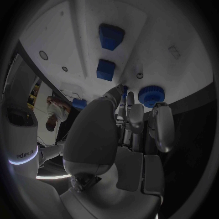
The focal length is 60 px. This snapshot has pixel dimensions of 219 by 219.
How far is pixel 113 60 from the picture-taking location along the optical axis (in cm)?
7.2

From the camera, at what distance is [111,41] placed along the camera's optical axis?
0.039 meters

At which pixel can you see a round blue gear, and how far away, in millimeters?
[151, 95], 113 millimeters

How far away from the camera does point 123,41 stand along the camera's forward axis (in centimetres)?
4.8

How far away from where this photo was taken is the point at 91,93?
0.192m

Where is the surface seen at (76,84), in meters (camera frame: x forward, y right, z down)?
(0.156, -0.099, -0.058)

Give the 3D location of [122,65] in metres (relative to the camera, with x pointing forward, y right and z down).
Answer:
(0.077, 0.016, -0.049)

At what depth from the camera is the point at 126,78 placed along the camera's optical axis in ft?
0.357

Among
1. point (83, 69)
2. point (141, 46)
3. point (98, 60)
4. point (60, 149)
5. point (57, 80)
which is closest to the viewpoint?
point (141, 46)

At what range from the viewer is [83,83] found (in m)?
0.145

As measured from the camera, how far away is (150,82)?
99 mm

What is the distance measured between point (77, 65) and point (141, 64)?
10.0 cm

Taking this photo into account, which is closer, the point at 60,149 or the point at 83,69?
the point at 83,69

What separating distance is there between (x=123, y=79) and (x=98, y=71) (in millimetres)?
60

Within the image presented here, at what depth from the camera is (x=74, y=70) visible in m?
0.096

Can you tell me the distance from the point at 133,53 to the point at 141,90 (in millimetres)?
76

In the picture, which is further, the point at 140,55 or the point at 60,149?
the point at 60,149

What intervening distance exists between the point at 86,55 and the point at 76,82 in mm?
91
